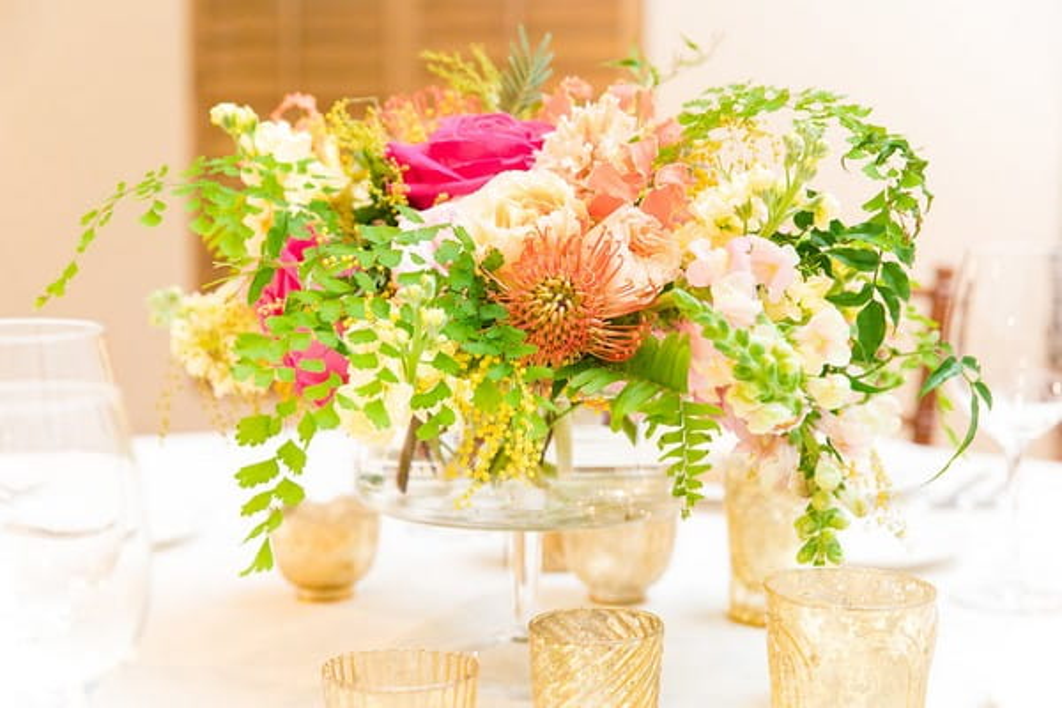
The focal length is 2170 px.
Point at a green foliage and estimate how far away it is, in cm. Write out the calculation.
Pixel: (655, 406)
Opposite edges: (602, 363), (708, 468)
Span in pixels = √((708 - 602)² + (468 - 363)²) = 149 px
Physical span ≈ 7.6 cm
Depth = focal length × physical span / span in pixels = 2170 × 7.6 / 149 = 110.7 cm
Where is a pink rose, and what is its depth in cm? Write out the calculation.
Pixel: (466, 154)
Opposite edges: (402, 177), (551, 126)
Span in pixels = √((551 - 402)² + (177 - 126)²) = 157 px
Physical span ≈ 8.6 cm
Depth = focal length × physical span / span in pixels = 2170 × 8.6 / 157 = 118.9 cm
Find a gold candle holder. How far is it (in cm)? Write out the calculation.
Pixel: (758, 540)
Opposite edges: (749, 623), (761, 482)
Span in pixels = √((761 - 749)² + (623 - 482)²) = 142 px
Physical span ≈ 8.6 cm
Depth = focal length × physical span / span in pixels = 2170 × 8.6 / 142 = 131.4 cm
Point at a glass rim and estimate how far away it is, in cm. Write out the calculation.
Pixel: (857, 606)
Opposite edges: (763, 586), (935, 593)
Span in pixels = √((935 - 763)² + (593 - 586)²) = 172 px
Physical span ≈ 8.8 cm
Depth = focal length × physical span / span in pixels = 2170 × 8.8 / 172 = 111.0 cm
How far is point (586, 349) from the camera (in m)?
1.13
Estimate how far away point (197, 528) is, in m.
1.49
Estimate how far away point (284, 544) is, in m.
1.35
